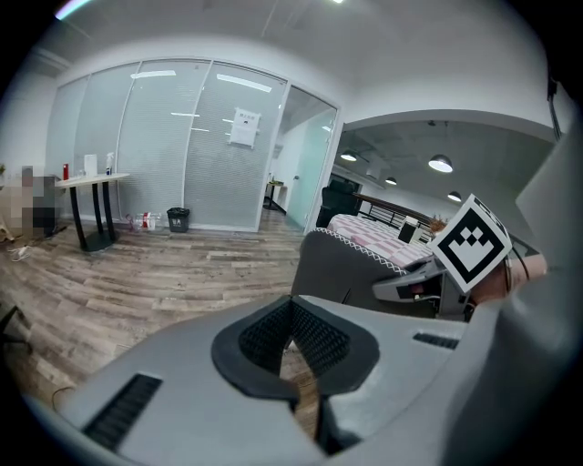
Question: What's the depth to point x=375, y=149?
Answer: 4.19 m

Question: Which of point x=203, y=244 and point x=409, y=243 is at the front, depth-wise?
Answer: point x=409, y=243

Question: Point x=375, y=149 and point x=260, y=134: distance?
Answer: 4.71 m

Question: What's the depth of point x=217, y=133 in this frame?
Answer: 1.39 m

